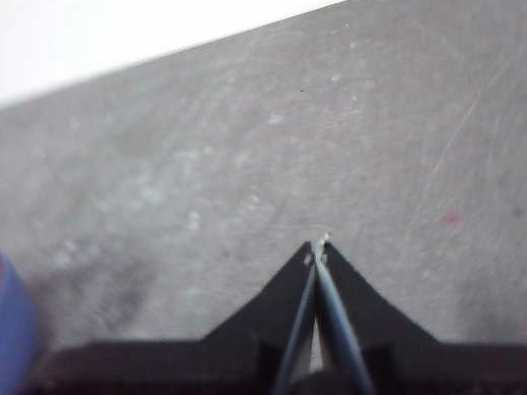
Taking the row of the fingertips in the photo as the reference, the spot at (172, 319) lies below it.
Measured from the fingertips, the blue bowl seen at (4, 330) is 21 cm away.
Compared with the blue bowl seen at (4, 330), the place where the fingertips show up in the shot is higher.
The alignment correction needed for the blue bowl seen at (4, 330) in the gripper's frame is 17 cm left and 10 cm down.
